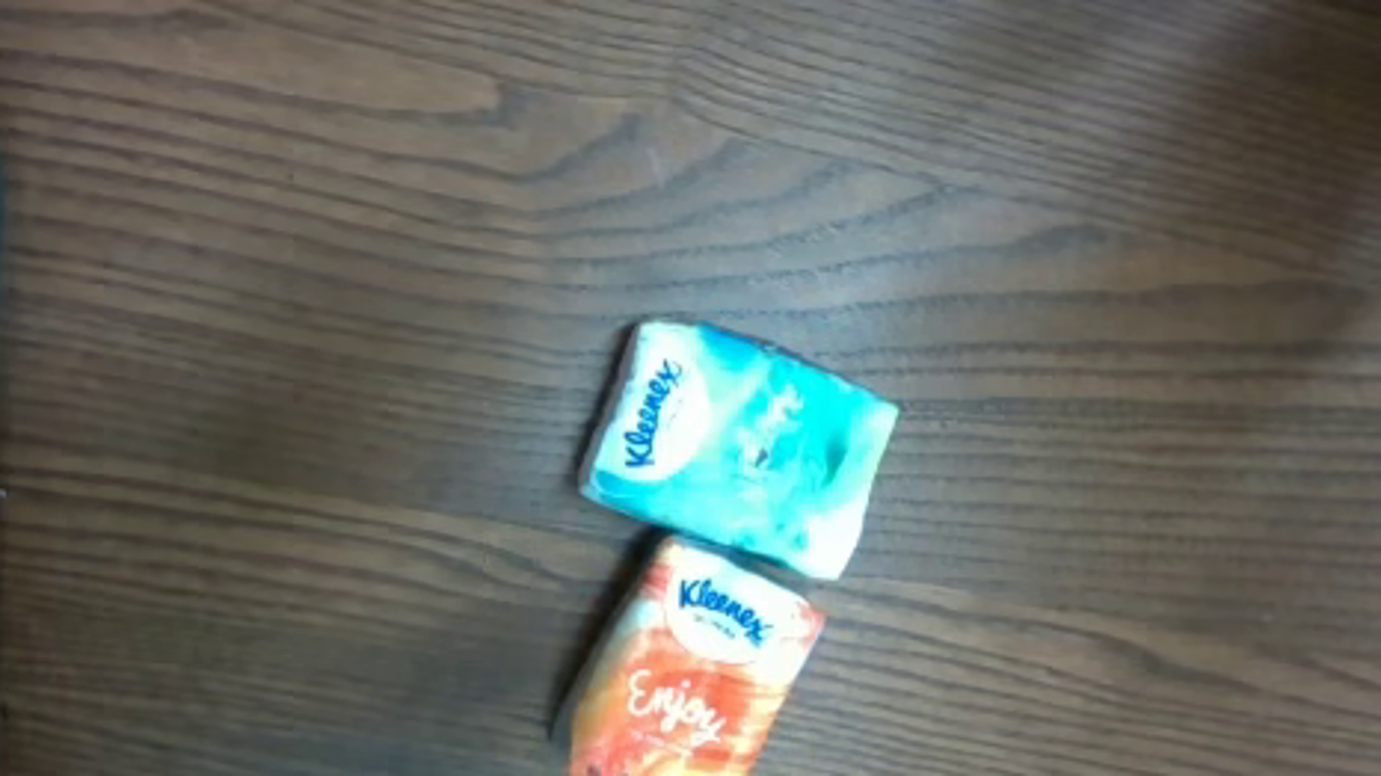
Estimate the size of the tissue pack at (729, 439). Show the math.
Physical size ≈ 7.5 cm
Opposite edges: (610, 399), (871, 488)
Apparent size = √((871 - 610)² + (488 - 399)²) = 276 px
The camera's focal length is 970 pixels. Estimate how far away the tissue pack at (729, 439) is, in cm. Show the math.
Depth = focal length × physical size / apparent size = 970 × 7.5 / 276 = 26.4 cm
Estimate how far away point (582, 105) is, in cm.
27.0
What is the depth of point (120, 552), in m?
0.265
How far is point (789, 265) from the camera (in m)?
0.282
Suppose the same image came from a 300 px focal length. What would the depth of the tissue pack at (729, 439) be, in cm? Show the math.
Depth = focal length × physical size / apparent size = 300 × 7.5 / 276 = 8.2 cm
